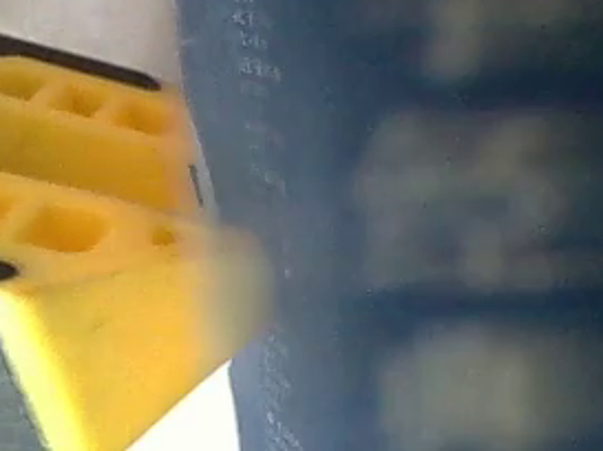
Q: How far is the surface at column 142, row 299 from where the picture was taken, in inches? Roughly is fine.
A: Approx. 5 in.
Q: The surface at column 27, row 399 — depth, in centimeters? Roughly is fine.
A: Approx. 12 cm.
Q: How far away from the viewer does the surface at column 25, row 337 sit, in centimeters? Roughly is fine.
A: Approx. 12 cm.
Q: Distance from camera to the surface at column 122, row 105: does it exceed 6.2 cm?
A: Yes.
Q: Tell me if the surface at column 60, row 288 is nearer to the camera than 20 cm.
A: Yes.
